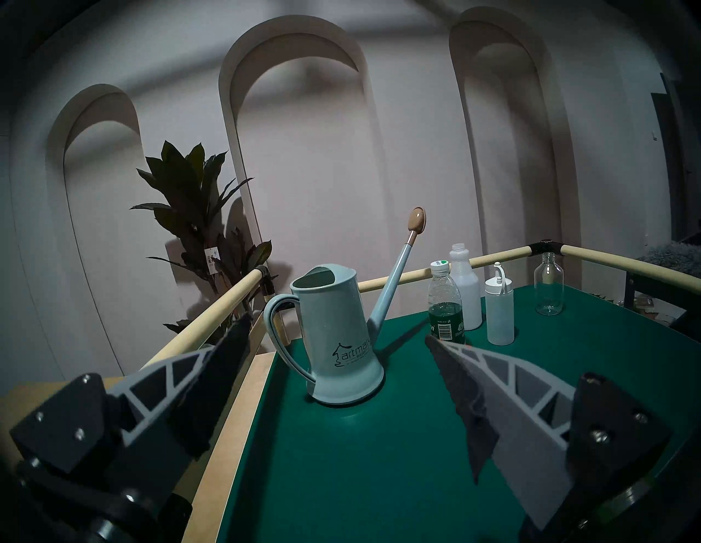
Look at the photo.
<question>Tell me how far into the scene the surface at (x=200, y=24) sits, measured from the camera.
[A] 2136mm
[B] 359mm
[C] 1178mm
[D] 650mm</question>
<answer>[C] 1178mm</answer>
<question>Do you think the surface at (x=325, y=452) or the surface at (x=506, y=327) is closer to the camera?
[A] the surface at (x=506, y=327)
[B] the surface at (x=325, y=452)</question>
<answer>[B] the surface at (x=325, y=452)</answer>
<question>How far away from the viewer does the surface at (x=206, y=482) sit?
[A] 332mm
[B] 477mm</question>
<answer>[A] 332mm</answer>
<question>how far away is the surface at (x=551, y=383) from the camera in this shot
[A] 63mm
[B] 97mm</question>
<answer>[A] 63mm</answer>
<question>Please report the distance between the lens and the surface at (x=378, y=450).
[A] 701mm
[B] 1023mm
[C] 480mm
[D] 328mm</question>
<answer>[D] 328mm</answer>
